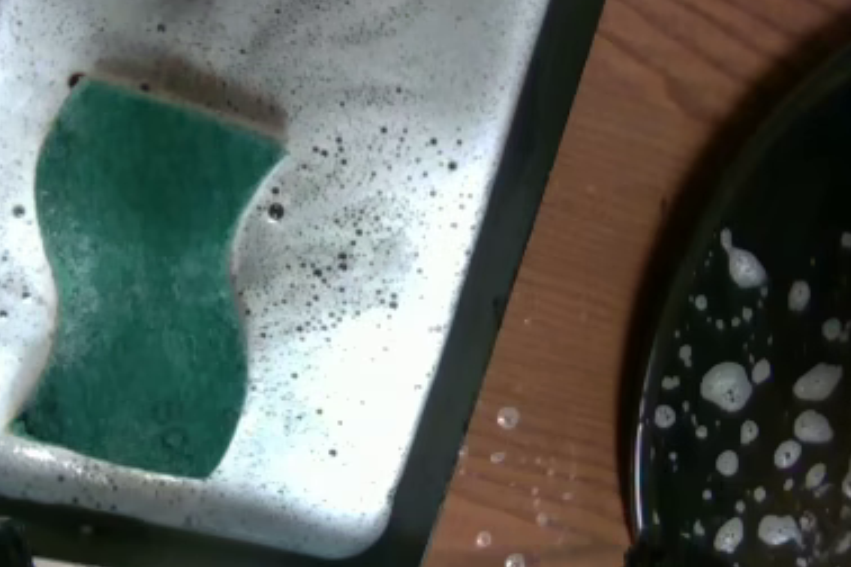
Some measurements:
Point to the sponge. (145,291)
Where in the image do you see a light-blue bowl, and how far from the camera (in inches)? No light-blue bowl visible
